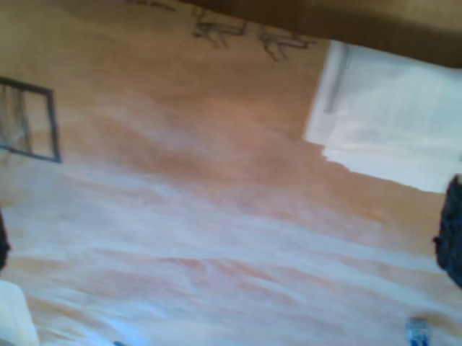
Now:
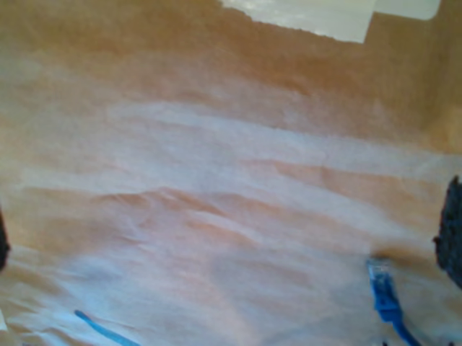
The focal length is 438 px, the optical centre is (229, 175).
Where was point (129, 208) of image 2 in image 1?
[186, 269]
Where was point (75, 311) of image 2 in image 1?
[114, 342]
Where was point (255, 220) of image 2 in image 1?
[305, 288]
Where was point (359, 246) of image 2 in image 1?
[397, 314]
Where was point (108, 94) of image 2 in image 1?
[188, 187]
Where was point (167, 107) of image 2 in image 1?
[242, 201]
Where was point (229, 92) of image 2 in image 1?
[304, 198]
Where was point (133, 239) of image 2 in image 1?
[184, 292]
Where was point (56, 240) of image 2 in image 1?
[108, 287]
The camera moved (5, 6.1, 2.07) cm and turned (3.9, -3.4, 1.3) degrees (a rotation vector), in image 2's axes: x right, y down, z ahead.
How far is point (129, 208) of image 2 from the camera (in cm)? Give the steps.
Same point in image 1: (186, 269)
Lens distortion: small
Corrected for the turn = (186, 269) rotated by (-3.9, 3.4, -1.3) degrees = (214, 301)
Disparity in y = 301 - 208 = 93 px
Pixels from centre = 301 - 175 = 126 px
Depth = (focal length × move down - pixels from centre × move ahead) / disparity = (438 × 6.1 - 126 × 2.07) / 93 = (2671.8 - 260.82) / 93 = 2410.98 / 93 = 25.9 cm
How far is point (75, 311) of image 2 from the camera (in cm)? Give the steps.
Same point in image 1: (114, 342)
Lens distortion: small
Corrected for the turn = (114, 342) rotated by (-3.9, 3.4, -1.3) degrees = (143, 377)
Disparity in x = 143 - 75 = 68 px
Pixels from centre = 143 - 229 = -86 px
Depth = (focal length × move right - pixels from centre × move ahead) / disparity = (438 × 5 - (-86) × 2.07) / 68 = (2190 - (-178.02)) / 68 = 2368.02 / 68 = 34.8 cm
